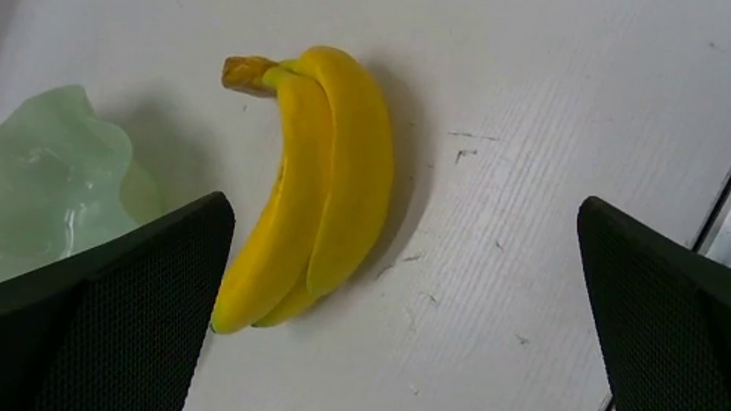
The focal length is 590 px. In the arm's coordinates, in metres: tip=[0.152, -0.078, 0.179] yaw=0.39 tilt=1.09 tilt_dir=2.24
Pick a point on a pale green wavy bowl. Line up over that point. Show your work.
Pale green wavy bowl: at (60, 189)
Where the gripper would land: (573, 217)
Gap right in the image ~ -0.416 m
Gap up in the image ~ 0.022 m
Image right, in the arm's axes = (cos(yaw), sin(yaw)) = (cos(0.39), sin(0.39)) = (0.925, 0.380)
Image up, in the arm's axes = (-sin(yaw), cos(yaw)) = (-0.380, 0.925)
Move = gap right * image right + gap up * image up = -0.416 * (0.925, 0.380) + 0.022 * (-0.380, 0.925) = (-0.393, -0.138) m
New position = tip + move = (0.152, -0.078) + (-0.393, -0.138) = (-0.241, -0.216) m
Length of the move = sqrt((-0.393)**2 + (-0.138)**2) = 0.417 m
Lined up to begin with (within 0.02 m)? 0.417 >= 0.02, so no
